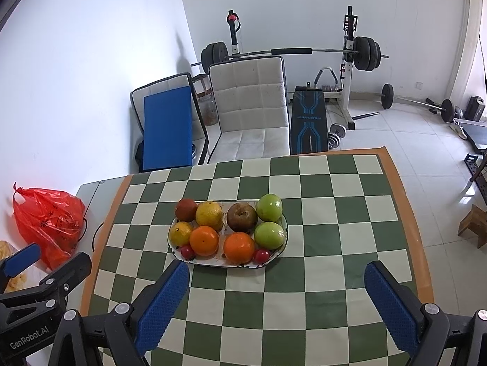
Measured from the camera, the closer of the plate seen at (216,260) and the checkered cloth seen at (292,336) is the checkered cloth.
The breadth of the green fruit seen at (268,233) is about 6.1 cm.
